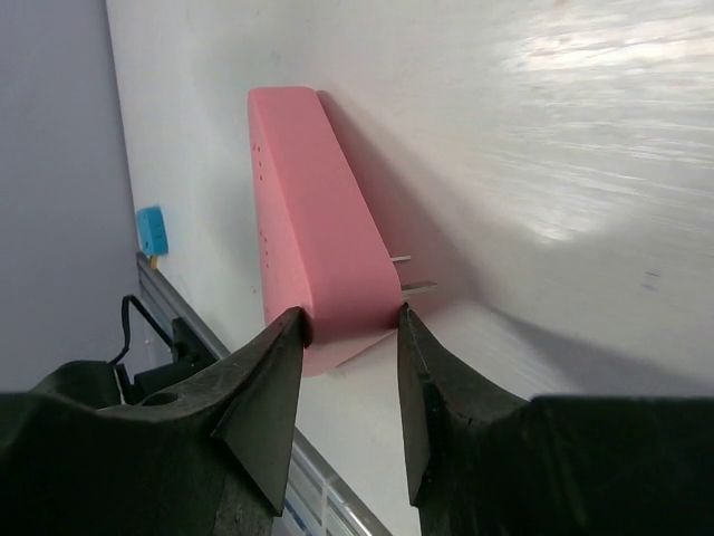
As far as I can tell, pixel (181, 216) is 442 millimetres from the camera.
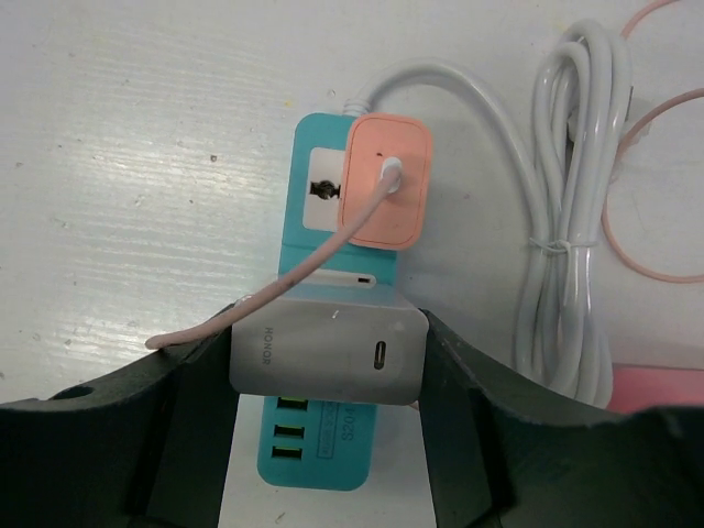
As far as I can tell, pixel (594, 314) is 180 millimetres from the camera.
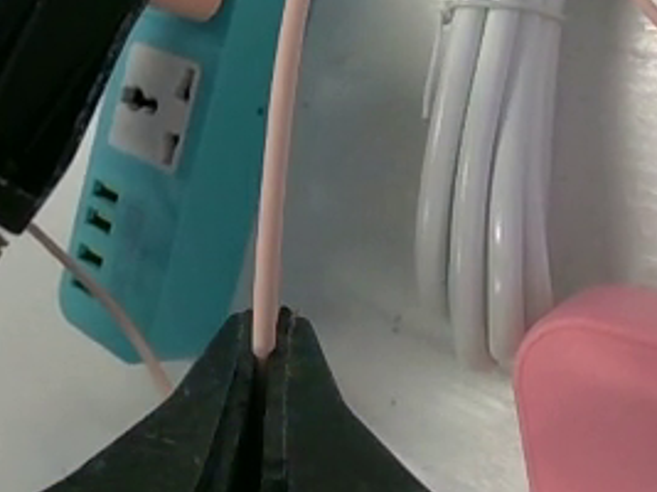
As far as I can tell, pixel (513, 25) is 210 millimetres from the camera.
